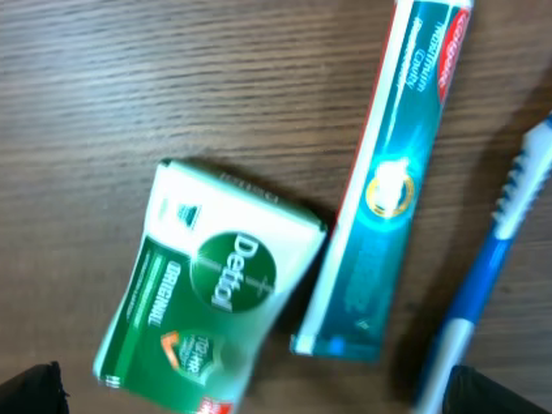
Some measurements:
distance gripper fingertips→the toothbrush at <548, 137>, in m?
About 0.118 m.
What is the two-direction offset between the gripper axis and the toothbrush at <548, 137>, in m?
Right: 0.092 m, up: 0.042 m.
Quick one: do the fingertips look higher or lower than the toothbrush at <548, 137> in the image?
Lower.
